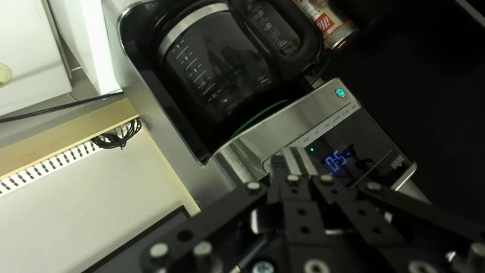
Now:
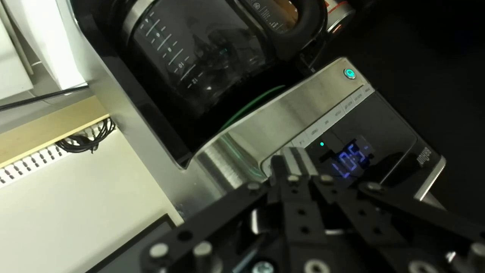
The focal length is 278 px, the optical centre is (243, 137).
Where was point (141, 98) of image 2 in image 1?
[171, 108]
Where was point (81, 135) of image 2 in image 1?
[112, 134]
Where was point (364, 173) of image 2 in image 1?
[345, 173]
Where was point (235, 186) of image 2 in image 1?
[242, 180]
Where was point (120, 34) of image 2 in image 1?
[156, 55]
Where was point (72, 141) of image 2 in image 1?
[104, 139]
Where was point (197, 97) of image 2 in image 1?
[215, 108]
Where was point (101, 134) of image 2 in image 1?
[129, 133]
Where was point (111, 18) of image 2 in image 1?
[149, 42]
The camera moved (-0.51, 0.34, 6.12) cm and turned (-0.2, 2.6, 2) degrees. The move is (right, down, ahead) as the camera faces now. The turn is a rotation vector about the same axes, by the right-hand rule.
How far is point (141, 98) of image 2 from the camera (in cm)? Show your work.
Same point in image 1: (171, 108)
Lens distortion: small
Corrected for the turn = (171, 108) rotated by (0.2, -2.6, -2) degrees = (156, 109)
Shift in x = 156 - 141 = 15 px
Pixels from centre = 156 - 243 = -87 px
Depth = (focal length * move right - pixels from centre * move ahead) / shift = (278 * (-0.51) - (-87) * 6.12) / 15 = (-141.78 - (-532.44)) / 15 = 390.66 / 15 = 26.0 cm
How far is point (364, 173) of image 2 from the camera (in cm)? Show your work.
Same point in image 1: (345, 173)
Lens distortion: small
Corrected for the turn = (345, 173) rotated by (0.2, -2.6, -2) degrees = (332, 168)
Shift in x = 332 - 364 = -32 px
Pixels from centre = 332 - 243 = 89 px
Depth = (focal length * move right - pixels from centre * move ahead) / shift = (278 * (-0.51) - 89 * 6.12) / (-32) = (-141.78 - 544.68) / (-32) = -686.46 / (-32) = 21.5 cm
